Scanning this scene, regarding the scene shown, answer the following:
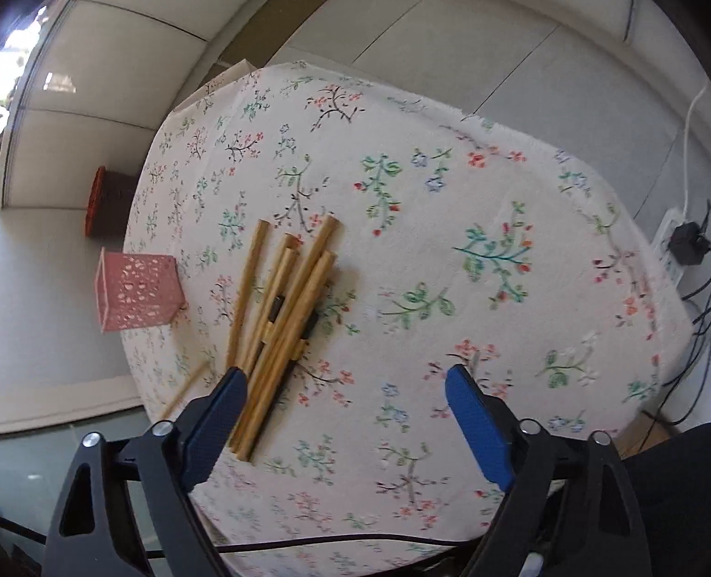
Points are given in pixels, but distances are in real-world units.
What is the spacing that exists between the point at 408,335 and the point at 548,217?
0.10 meters

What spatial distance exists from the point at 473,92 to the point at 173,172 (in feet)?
1.59

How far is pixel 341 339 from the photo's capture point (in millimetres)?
186

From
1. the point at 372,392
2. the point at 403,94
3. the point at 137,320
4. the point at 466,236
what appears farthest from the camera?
the point at 137,320

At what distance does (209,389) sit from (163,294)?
0.12 metres

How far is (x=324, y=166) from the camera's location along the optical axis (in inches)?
7.43

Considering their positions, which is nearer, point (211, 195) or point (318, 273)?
point (318, 273)

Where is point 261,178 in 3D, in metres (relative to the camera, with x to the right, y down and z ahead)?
(-0.080, -0.095, 0.221)

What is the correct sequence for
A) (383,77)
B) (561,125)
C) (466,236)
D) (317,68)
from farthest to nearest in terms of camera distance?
1. (383,77)
2. (561,125)
3. (317,68)
4. (466,236)

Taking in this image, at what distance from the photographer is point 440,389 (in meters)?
0.15

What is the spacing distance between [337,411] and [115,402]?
53.7 centimetres

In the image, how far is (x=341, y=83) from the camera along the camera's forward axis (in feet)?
0.65

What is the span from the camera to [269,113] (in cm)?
21.8

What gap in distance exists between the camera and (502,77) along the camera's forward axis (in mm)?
332

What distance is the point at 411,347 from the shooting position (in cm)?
16.2

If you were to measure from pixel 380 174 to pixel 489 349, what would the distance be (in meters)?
0.12

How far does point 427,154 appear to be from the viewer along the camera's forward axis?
15.2 cm

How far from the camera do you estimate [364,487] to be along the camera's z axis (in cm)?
18.0

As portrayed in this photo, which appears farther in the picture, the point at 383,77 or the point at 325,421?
the point at 383,77

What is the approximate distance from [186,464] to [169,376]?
358 millimetres

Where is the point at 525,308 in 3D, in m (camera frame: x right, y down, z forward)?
(0.089, 0.010, 0.130)

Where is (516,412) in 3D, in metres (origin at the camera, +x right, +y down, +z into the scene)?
(0.092, 0.069, 0.131)

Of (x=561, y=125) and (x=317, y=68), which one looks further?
(x=561, y=125)
